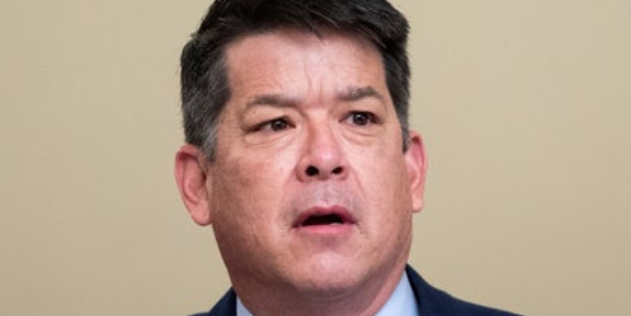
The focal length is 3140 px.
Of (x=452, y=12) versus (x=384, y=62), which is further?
(x=452, y=12)

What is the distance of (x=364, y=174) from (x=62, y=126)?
2504 mm

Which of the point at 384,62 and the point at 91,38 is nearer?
the point at 384,62

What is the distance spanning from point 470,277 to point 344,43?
216 cm

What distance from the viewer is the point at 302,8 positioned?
540 centimetres

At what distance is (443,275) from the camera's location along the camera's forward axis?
7.50 meters

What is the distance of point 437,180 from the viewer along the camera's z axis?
7.48m

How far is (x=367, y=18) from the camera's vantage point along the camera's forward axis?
17.9ft

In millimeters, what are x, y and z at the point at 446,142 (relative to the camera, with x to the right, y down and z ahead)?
(312, -36, 7488)

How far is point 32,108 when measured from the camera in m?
7.68

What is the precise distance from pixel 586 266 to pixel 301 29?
2228 mm

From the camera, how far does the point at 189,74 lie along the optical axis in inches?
229

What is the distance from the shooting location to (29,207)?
7.68 m

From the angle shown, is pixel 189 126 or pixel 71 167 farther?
pixel 71 167

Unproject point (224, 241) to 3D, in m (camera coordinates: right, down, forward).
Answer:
(-0.16, 0.15, 5.52)

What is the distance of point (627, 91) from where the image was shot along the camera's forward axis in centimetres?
742

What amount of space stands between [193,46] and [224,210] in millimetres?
457

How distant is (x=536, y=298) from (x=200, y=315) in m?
1.74

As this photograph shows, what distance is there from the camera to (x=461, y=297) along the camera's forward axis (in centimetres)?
753

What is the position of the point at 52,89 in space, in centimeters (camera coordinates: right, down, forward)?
(-64, -17, 767)

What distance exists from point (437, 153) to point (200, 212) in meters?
1.77
